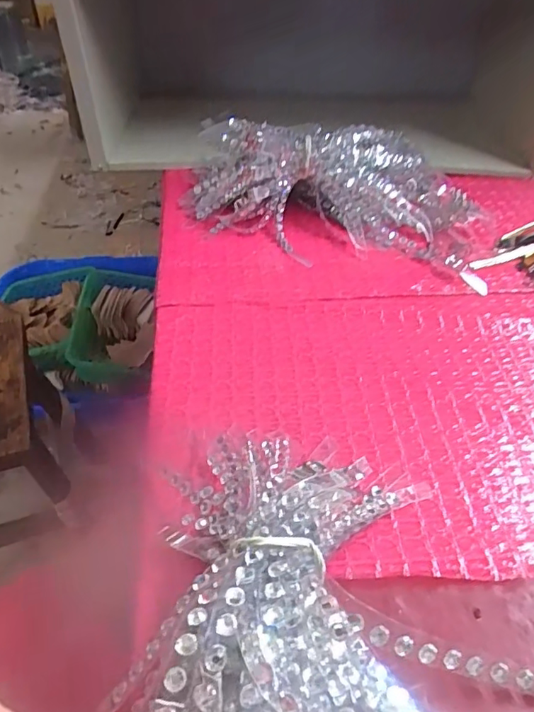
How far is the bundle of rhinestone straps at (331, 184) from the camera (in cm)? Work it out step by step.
Edges: (192, 183), (483, 216)
True size ≈ 30.4 cm
Size in pixels = √((483 - 192)² + (216 - 183)²) = 293 px
Focal length ≈ 530 px
Depth = focal length × true size / size in pixels = 530 × 30.4 / 293 = 55.0 cm
